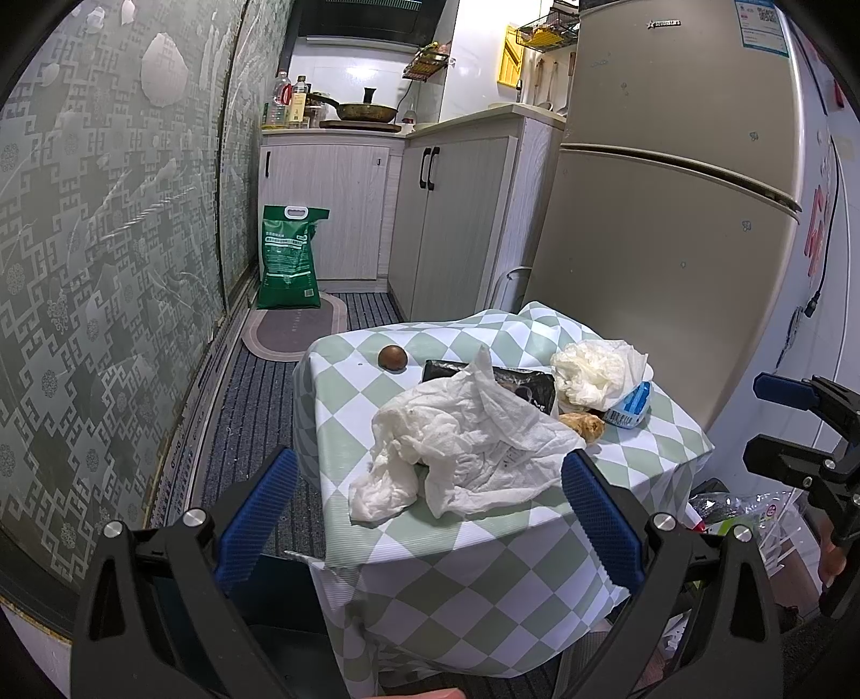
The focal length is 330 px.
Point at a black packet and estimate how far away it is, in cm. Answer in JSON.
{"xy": [536, 386], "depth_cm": 16.5}
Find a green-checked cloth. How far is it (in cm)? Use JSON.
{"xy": [491, 593], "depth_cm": 13.8}
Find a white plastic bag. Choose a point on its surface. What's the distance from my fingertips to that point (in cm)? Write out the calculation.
Where the fingertips would meet: pixel (426, 442), depth ≈ 13.1 cm
White plastic bag: pixel (491, 450), depth ≈ 14.7 cm
Forward = object depth - fingertip depth = 14.7 - 13.1 = 1.6 cm
Right of the fingertips ≈ 3.0 cm
Down from the fingertips ≈ 0.9 cm
Distance = √(forward² + right² + down²) = √(1.6² + 3.0² + 0.9²) = 3.5 cm
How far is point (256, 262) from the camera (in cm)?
130.2
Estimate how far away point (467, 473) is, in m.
0.144
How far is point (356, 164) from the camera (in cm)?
113.4
